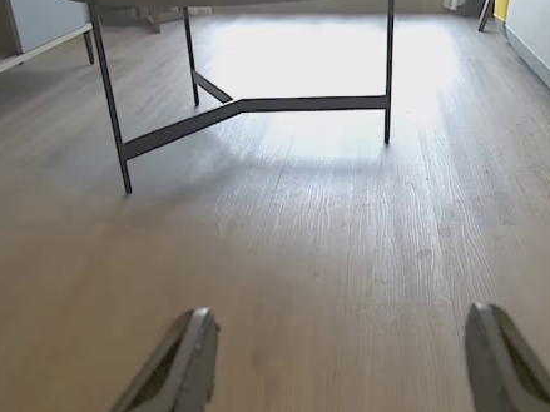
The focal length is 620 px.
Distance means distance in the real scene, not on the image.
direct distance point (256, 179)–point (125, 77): 1.09 m
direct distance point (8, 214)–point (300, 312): 0.74 m
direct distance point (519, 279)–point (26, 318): 0.82 m
